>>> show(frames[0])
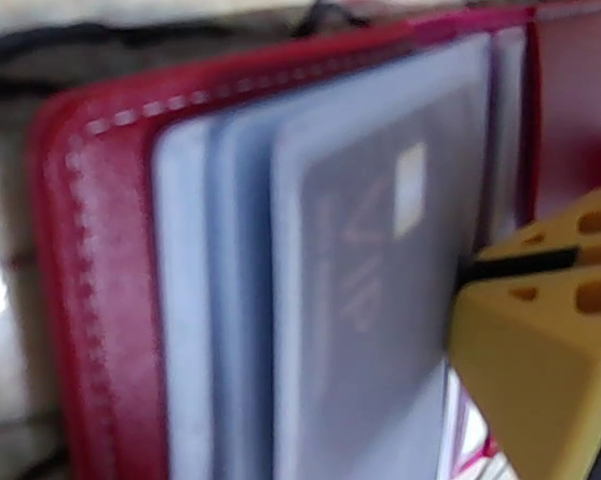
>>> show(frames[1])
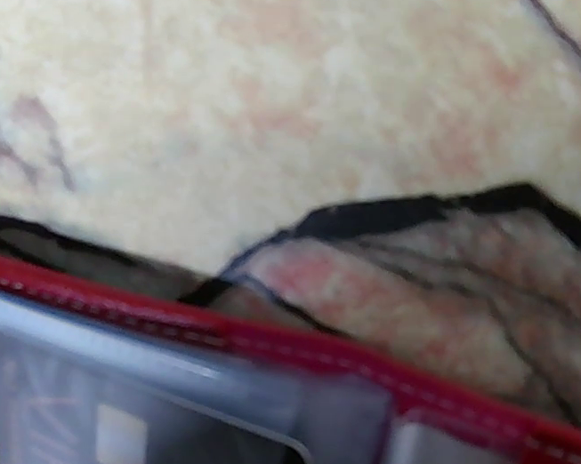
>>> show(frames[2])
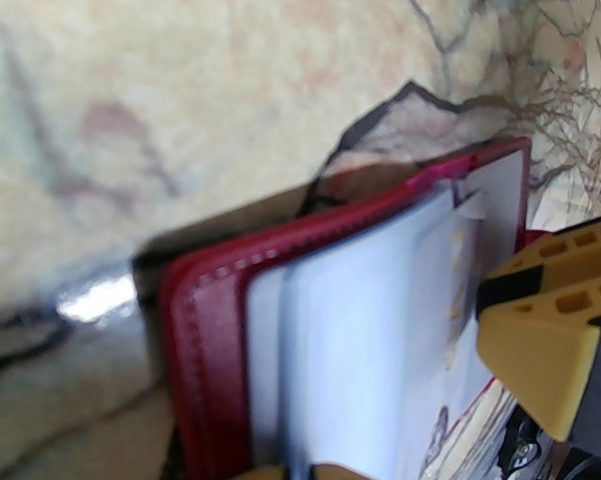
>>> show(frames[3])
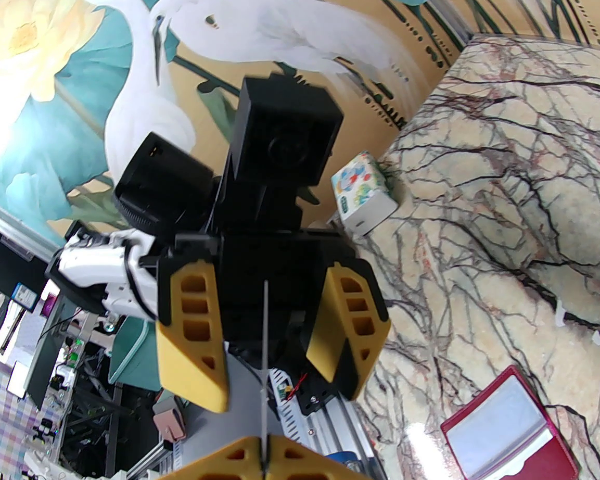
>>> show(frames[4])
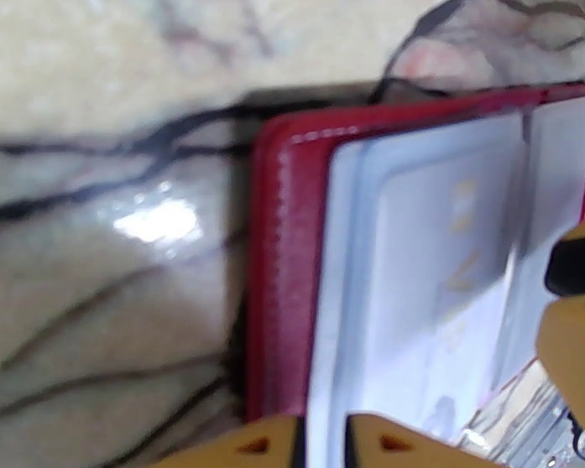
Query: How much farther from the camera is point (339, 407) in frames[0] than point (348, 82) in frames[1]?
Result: 0.026 m.
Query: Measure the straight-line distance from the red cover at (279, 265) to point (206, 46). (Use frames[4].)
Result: 0.035 m.
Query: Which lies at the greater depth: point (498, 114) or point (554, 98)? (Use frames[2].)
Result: Point (554, 98).
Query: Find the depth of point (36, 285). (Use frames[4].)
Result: 0.068 m.
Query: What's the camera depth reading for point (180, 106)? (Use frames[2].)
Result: 0.064 m.
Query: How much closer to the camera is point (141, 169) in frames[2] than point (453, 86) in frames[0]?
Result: 0.042 m.
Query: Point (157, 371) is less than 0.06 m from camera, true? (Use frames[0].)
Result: No.
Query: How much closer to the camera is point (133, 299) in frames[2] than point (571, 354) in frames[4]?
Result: 0.042 m.
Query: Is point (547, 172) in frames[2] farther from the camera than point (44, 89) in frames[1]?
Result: Yes.
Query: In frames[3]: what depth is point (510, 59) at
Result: 0.496 m.
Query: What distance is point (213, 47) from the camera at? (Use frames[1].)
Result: 0.074 m.
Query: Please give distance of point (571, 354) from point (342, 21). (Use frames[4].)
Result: 0.082 m.
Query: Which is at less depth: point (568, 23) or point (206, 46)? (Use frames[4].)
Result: Point (206, 46).
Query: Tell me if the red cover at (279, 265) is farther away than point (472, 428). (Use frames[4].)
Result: No.
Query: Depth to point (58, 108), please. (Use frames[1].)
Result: 0.083 m.
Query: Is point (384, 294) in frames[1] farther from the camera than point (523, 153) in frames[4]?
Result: No.
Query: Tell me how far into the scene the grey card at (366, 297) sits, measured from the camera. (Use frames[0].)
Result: 0.094 m.
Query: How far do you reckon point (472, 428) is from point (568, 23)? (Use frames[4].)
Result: 0.146 m.
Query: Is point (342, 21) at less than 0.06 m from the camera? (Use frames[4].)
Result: No.
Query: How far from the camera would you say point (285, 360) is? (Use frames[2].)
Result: 0.080 m.
